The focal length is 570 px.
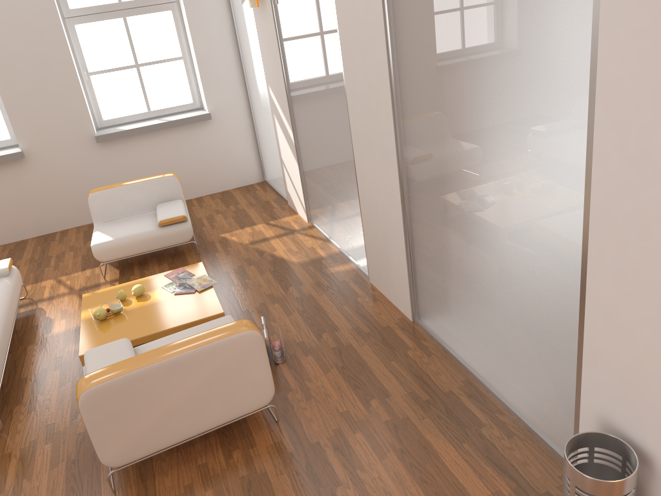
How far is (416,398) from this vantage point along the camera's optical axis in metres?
3.21

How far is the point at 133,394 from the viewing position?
8.85 feet

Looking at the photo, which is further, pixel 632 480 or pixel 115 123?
pixel 115 123

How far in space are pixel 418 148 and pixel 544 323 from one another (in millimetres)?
1201

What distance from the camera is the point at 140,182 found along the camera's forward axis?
18.8 ft

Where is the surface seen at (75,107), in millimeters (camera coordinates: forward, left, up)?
(6387, 2841, 1567)

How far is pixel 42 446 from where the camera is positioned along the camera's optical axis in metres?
3.28

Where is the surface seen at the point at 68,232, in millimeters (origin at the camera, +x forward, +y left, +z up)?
(6662, 3046, 177)

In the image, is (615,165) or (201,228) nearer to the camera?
(615,165)

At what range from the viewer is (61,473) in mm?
3056

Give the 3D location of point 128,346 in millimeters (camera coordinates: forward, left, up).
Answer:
(3329, 1173, -573)

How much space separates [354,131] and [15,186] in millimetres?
4452

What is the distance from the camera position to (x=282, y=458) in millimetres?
2934

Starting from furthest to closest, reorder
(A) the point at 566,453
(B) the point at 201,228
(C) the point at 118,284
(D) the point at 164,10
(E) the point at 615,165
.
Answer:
(D) the point at 164,10, (B) the point at 201,228, (C) the point at 118,284, (A) the point at 566,453, (E) the point at 615,165

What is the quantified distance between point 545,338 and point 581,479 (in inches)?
25.7

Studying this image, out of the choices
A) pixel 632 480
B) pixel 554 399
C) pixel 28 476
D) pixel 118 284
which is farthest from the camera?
pixel 118 284

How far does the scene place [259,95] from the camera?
21.2 ft

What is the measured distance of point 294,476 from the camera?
2808 millimetres

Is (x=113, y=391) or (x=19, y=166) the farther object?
(x=19, y=166)

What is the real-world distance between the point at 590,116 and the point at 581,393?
115cm

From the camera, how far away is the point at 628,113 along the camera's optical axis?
70.0 inches

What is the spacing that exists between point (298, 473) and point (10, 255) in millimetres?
4881

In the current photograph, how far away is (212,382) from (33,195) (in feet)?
15.7
